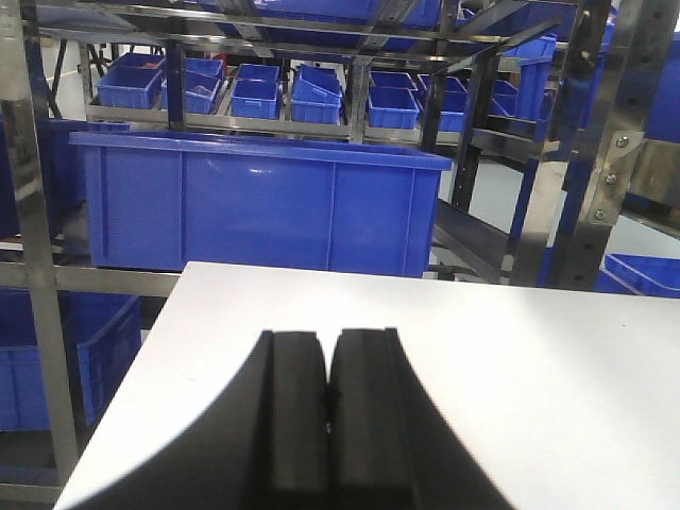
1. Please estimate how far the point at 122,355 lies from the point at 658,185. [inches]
39.1 in
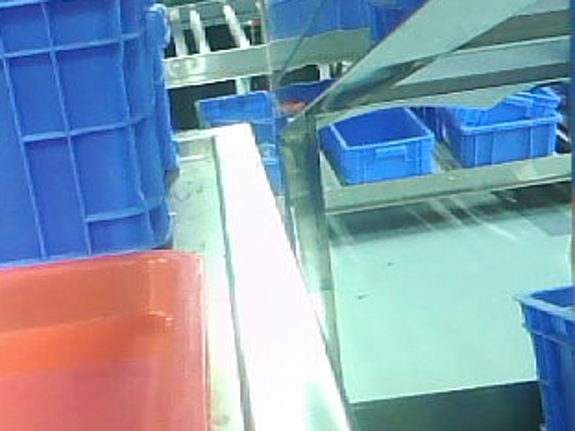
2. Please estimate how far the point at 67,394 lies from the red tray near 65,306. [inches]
3.5 in
